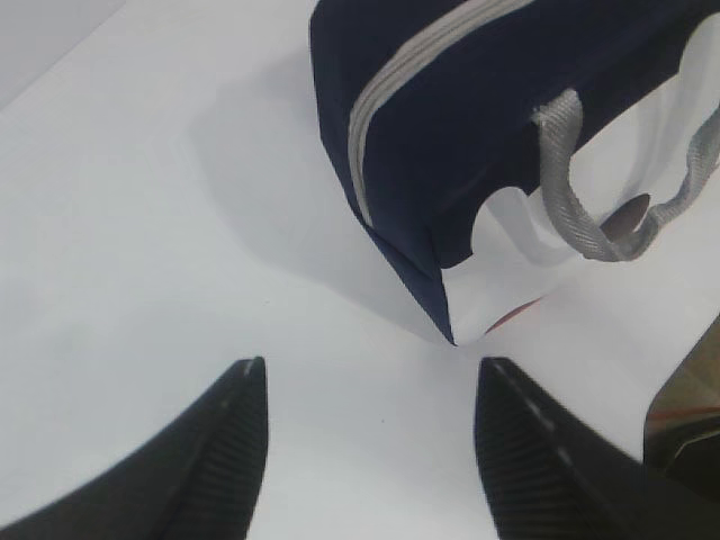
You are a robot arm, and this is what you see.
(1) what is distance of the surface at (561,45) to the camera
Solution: 8.5 inches
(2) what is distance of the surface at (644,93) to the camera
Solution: 11.2 inches
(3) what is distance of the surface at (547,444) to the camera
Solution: 3.2 inches
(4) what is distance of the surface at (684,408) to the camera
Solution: 13.9 inches
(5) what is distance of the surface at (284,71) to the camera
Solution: 20.1 inches
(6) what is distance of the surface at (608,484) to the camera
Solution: 2.8 inches
